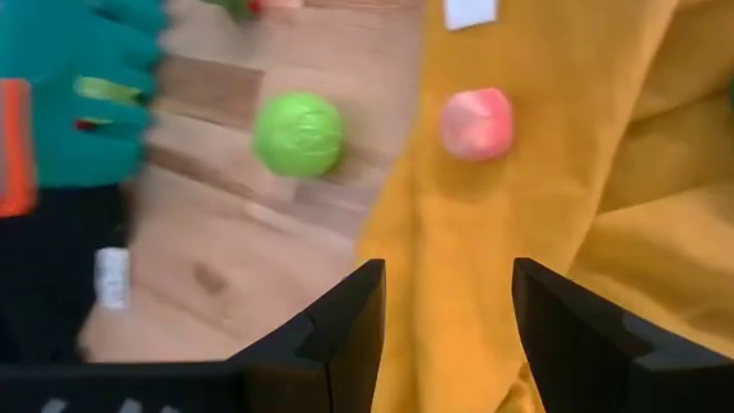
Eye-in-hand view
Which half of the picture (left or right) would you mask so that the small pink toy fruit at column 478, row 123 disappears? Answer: Right.
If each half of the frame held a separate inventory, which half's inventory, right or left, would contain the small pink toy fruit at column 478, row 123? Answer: Right.
